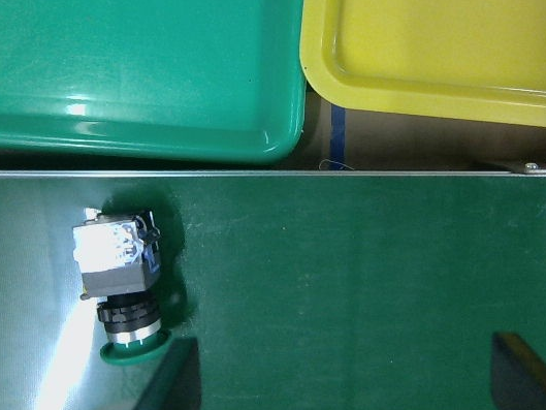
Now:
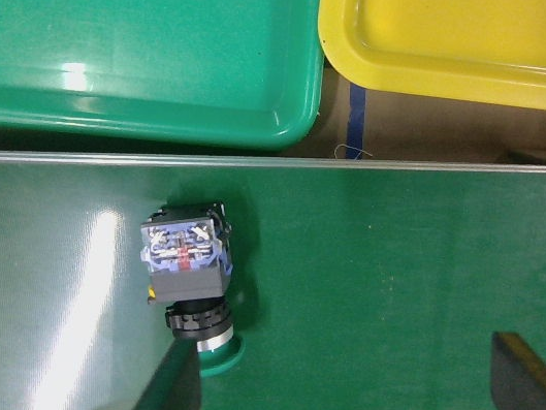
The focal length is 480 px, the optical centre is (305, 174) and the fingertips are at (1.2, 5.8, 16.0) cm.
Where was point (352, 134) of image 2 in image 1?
[334, 150]
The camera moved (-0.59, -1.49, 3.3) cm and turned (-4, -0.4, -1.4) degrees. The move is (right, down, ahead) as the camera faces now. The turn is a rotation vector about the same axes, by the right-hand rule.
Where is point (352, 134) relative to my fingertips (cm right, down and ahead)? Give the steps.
Match in image 1: (334, 150)
Lens distortion: small
Without the rotation = (334, 150) rotated by (4, 0.4, 1.4) degrees = (339, 117)
Parallax in y = 117 - 134 = -17 px
Pixels from centre = 117 - 174 = -57 px
Depth = (focal length × move down - pixels from centre × move ahead) / parallax = (480 × (-1.49) - (-57) × 3.3) / (-17) = (-715.2 - (-188.1)) / (-17) = -527.1 / (-17) = 31.0 cm
Right of the camera = (x - centre x) × depth / focal length = (352 - 305) × 31.0 / 480 = 3.0 cm
Down from the camera = (y - centre y) × depth / focal length = (134 - 174) × 31.0 / 480 = -2.6 cm
Offset = (right, down, depth) - fingertips = (3.0, -2.6, 31.0) - (1.2, 5.8, 16.0) = (1.8, -8.4, 15.0) cm
Between the fingers? no
